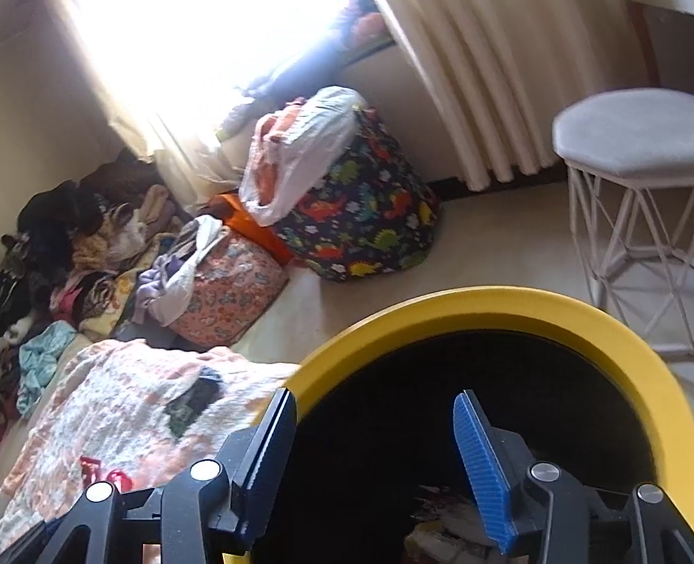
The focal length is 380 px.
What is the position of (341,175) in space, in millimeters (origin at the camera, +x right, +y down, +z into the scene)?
(-19, -301, 1028)

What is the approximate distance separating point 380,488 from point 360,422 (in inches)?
2.84

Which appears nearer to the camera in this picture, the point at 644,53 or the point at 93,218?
the point at 644,53

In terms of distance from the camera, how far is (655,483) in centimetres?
10.1

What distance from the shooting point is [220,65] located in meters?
1.672

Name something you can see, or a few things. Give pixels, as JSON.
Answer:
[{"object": "white wire stool", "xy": [647, 137]}]

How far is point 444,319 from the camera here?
0.781 ft

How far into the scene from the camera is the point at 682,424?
0.320 feet

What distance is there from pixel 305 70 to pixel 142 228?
106.5 cm

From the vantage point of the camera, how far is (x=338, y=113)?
3.287ft

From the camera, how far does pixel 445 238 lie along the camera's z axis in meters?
1.238

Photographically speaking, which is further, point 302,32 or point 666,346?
point 302,32

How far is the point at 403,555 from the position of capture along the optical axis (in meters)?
0.272

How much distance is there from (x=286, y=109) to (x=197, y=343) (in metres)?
0.970

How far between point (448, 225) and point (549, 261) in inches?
16.98

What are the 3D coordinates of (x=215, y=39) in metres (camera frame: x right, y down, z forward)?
(-0.692, -1.248, 1.548)

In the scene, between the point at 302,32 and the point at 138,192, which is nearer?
the point at 302,32

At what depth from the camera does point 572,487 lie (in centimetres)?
6.3
